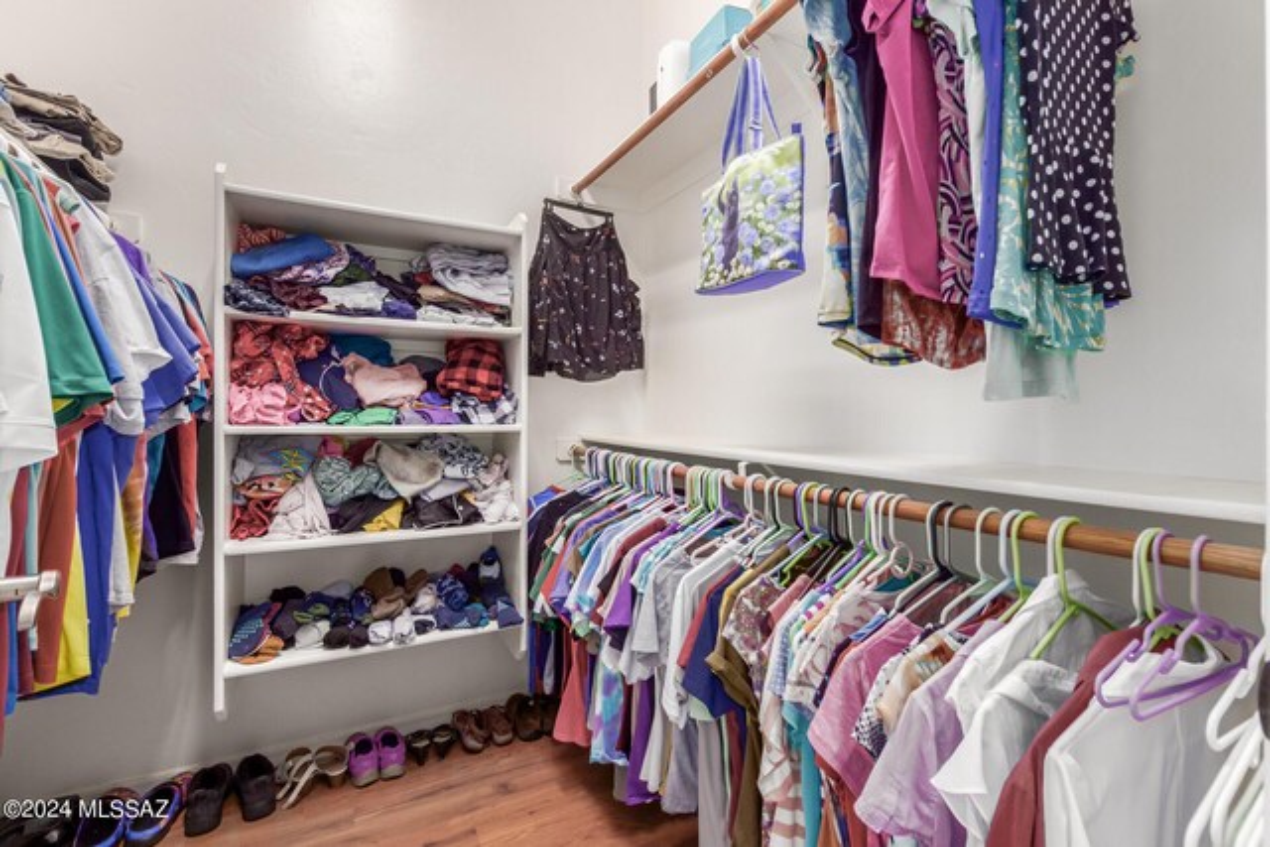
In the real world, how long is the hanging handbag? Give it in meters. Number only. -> 0.48
